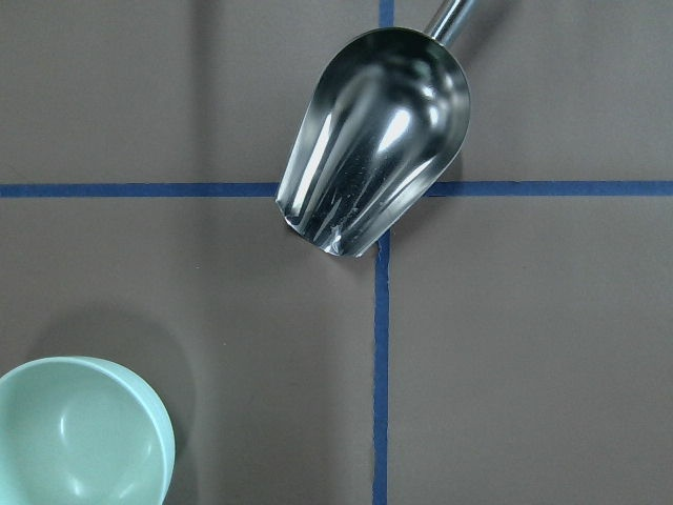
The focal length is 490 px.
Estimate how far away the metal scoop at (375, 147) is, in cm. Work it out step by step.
Actual size ≈ 14.6 cm
Edges: (335, 254), (420, 33)
Size in the image = √((420 - 335)² + (254 - 33)²) = 237 px
Depth = focal length · actual size / size in the image = 490 · 14.6 / 237 = 30.2 cm
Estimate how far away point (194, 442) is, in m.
0.36
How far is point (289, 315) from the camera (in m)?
0.35
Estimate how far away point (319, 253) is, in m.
0.34
